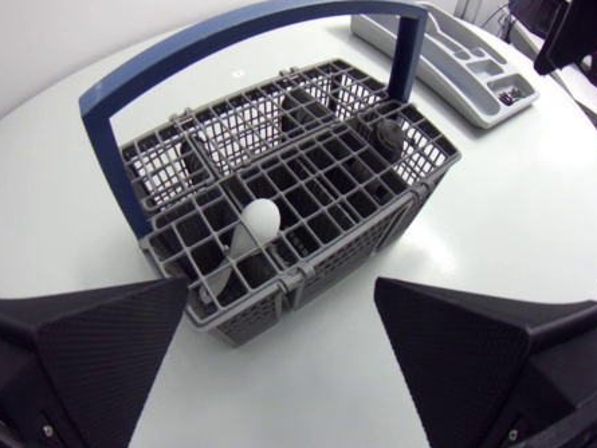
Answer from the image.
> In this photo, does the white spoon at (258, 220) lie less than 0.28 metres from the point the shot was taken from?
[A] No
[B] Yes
[B] Yes
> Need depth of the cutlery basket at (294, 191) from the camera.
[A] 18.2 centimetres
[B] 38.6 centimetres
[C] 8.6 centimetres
[A] 18.2 centimetres
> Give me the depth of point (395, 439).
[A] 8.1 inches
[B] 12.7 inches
[A] 8.1 inches
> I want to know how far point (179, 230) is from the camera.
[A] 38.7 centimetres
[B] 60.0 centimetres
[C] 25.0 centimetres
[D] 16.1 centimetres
[D] 16.1 centimetres
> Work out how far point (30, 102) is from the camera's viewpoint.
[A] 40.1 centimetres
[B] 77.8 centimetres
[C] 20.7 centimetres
[A] 40.1 centimetres
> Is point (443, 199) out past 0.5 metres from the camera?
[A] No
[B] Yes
[A] No
